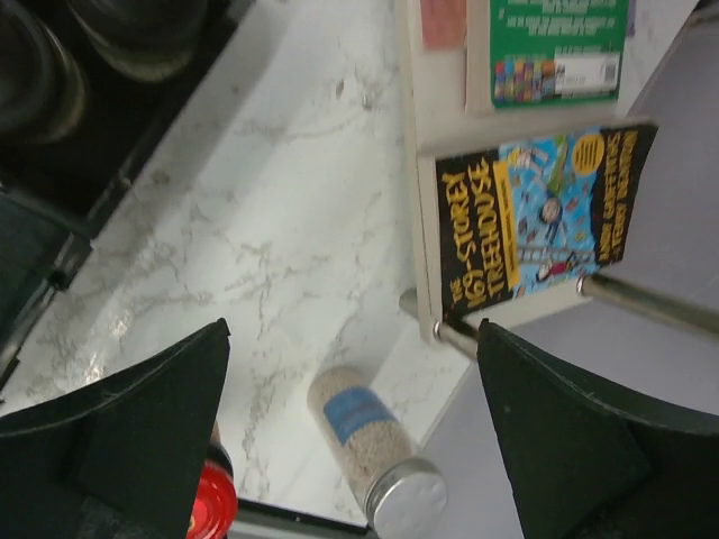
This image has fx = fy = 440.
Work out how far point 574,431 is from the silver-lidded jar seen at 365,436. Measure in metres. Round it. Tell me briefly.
0.26 m
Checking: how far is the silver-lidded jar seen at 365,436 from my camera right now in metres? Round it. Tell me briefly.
Estimated at 0.33 m.
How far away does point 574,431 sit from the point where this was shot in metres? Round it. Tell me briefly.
Roughly 0.08 m.
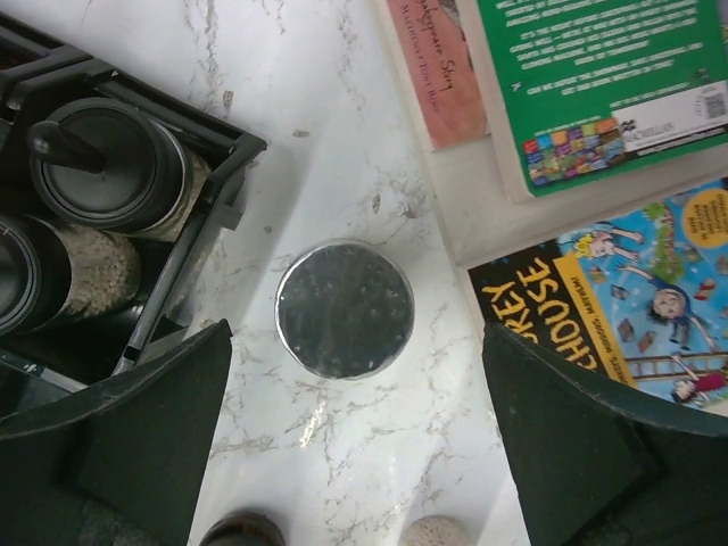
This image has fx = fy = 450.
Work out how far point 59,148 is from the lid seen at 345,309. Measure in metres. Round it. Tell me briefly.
0.13 m
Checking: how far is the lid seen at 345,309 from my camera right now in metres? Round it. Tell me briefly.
Estimated at 0.18 m.
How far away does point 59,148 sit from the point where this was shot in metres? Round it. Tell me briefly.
Roughly 0.17 m.
